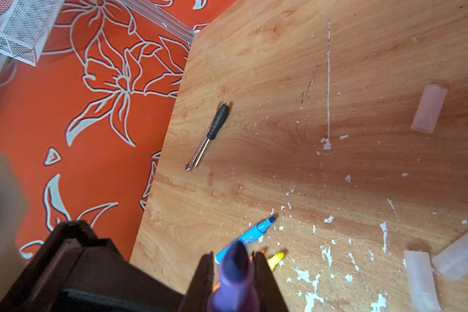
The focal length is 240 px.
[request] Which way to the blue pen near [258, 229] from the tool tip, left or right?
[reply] right
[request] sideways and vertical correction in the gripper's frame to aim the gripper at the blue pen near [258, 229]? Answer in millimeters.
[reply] right by 35 millimeters, then down by 158 millimeters
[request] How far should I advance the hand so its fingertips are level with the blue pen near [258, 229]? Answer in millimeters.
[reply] 157 millimeters
